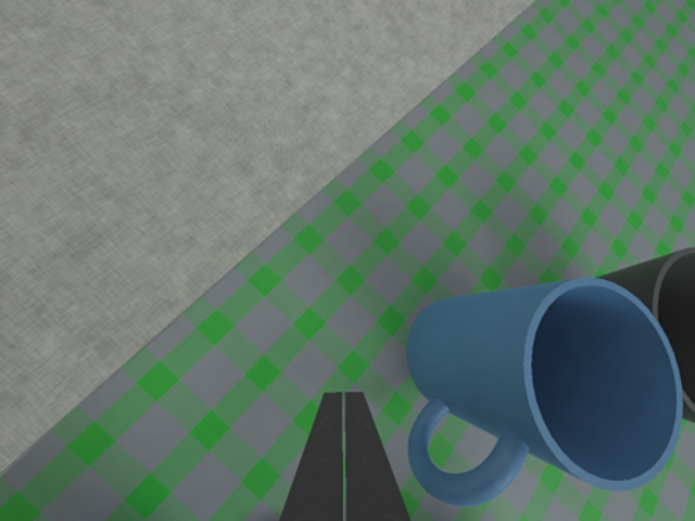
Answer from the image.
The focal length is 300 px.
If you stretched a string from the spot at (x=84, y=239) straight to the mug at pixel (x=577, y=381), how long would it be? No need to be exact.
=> Just about 98 centimeters.
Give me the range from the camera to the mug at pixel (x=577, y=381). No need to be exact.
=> Around 15 centimeters.
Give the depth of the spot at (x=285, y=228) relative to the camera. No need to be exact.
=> About 18 centimeters.
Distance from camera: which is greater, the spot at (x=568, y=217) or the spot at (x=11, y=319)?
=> The spot at (x=11, y=319) is further.
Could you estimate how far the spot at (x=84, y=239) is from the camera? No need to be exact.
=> 74 centimeters or so.
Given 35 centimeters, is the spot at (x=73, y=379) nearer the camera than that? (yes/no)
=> no
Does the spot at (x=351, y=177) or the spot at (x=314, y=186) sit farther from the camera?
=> That would be the spot at (x=314, y=186).
